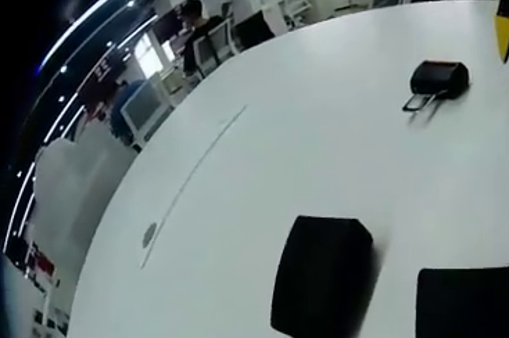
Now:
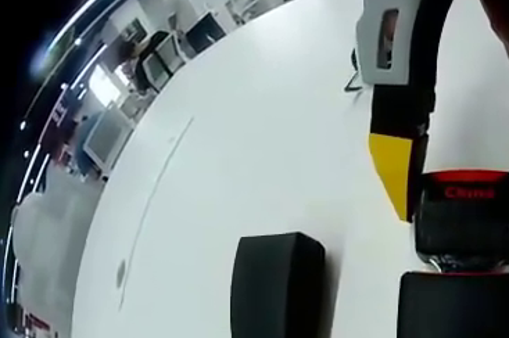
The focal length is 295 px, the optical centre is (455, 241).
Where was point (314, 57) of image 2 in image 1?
[371, 72]
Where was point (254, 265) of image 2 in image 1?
[308, 241]
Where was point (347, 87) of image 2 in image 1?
[404, 107]
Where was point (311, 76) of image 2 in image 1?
[368, 90]
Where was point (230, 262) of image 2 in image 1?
[275, 240]
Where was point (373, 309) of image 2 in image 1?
[408, 296]
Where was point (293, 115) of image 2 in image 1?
[350, 122]
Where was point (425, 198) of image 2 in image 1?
moved
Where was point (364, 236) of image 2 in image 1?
[408, 234]
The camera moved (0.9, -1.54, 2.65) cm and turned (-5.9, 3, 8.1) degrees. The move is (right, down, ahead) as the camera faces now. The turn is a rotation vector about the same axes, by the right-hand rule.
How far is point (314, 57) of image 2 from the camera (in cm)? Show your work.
Match in image 1: (371, 72)
Lens distortion: too large to triangulate
Depth ≈ 25.2 cm
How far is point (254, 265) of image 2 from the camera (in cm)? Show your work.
Match in image 1: (308, 241)
Lens distortion: too large to triangulate
Depth ≈ 12.4 cm
